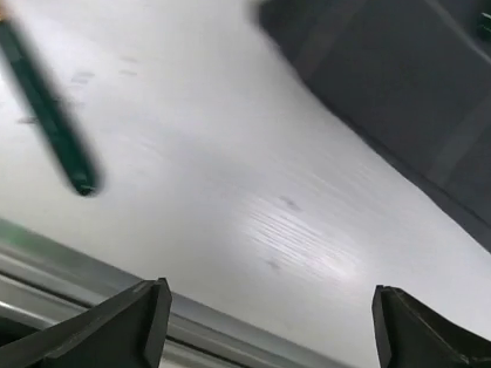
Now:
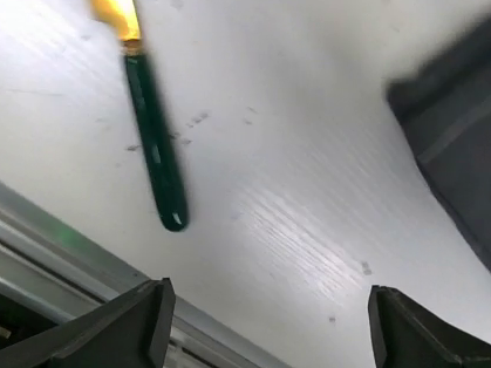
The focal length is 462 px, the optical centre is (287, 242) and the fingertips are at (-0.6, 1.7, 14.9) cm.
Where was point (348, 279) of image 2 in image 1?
[279, 220]
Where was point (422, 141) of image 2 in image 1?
[298, 55]
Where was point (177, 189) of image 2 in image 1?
[81, 154]
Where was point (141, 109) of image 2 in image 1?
[23, 78]
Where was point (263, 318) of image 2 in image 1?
[206, 276]
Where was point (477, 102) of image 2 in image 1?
[339, 6]
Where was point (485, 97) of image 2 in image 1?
[345, 0]
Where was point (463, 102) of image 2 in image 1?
[324, 8]
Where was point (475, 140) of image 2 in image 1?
[350, 44]
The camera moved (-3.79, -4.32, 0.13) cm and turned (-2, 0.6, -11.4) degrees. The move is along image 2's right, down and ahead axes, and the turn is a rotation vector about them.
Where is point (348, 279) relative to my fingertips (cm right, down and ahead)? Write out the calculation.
Same point in image 1: (279, 220)
Lens distortion: small
With the camera's turn undone = (279, 220) rotated by (2, -0.6, 11.4) degrees = (280, 202)
Shift in y = 202 - 279 = -77 px
Pixels from centre = 202 - 242 = -40 px
Depth = (focal length × move down - pixels from centre × move ahead) / shift = (462 × (-4.32) - (-40) × 0.13) / (-77) = (-1995.84 - (-5.2)) / (-77) = -1990.64 / (-77) = 25.9 cm
Right of the camera = (x - centre x) × depth / focal length = (348 - 287) × 25.9 / 462 = 3.4 cm
Down from the camera = (y - centre y) × depth / focal length = (279 - 242) × 25.9 / 462 = 2.1 cm
Offset = (right, down, depth) - fingertips = (3.4, 2.1, 25.9) - (-0.6, 1.7, 14.9) = (4.0, 0.4, 11.0) cm
Between the fingers? no
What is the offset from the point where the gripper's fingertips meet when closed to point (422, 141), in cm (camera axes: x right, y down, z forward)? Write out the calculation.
Same point in image 1: (298, 55)
Lens distortion: small
With the camera's turn undone = (298, 55) rotated by (2, -0.6, 11.4) degrees = (332, 42)
Shift in y = 42 - 141 = -99 px
Pixels from centre = 42 - 242 = -200 px
Depth = (focal length × move down - pixels from centre × move ahead) / shift = (462 × (-4.32) - (-200) × 0.13) / (-99) = (-1995.84 - (-26)) / (-99) = -1969.84 / (-99) = 19.9 cm
Right of the camera = (x - centre x) × depth / focal length = (422 - 287) × 19.9 / 462 = 5.8 cm
Down from the camera = (y - centre y) × depth / focal length = (141 - 242) × 19.9 / 462 = -4.4 cm
Offset = (right, down, depth) - fingertips = (5.8, -4.4, 19.9) - (-0.6, 1.7, 14.9) = (6.4, -6.1, 5.0) cm
Between the fingers? no
